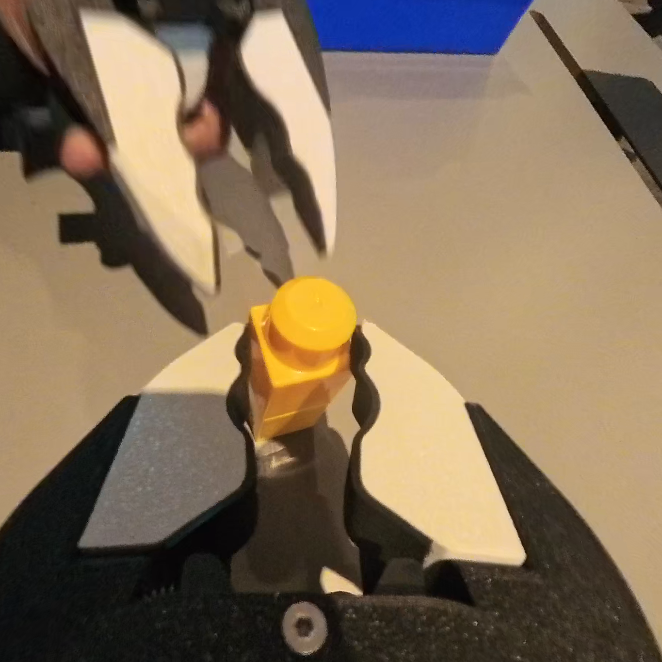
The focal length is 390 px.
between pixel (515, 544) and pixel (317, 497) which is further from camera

Pixel (317, 497).

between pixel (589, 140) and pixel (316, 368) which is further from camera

Pixel (589, 140).

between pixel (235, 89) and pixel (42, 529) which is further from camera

Pixel (235, 89).

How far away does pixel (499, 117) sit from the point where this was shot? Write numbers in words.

Fifteen inches.

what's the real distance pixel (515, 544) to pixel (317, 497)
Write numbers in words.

Five inches.

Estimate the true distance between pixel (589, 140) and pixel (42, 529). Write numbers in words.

Twenty inches.

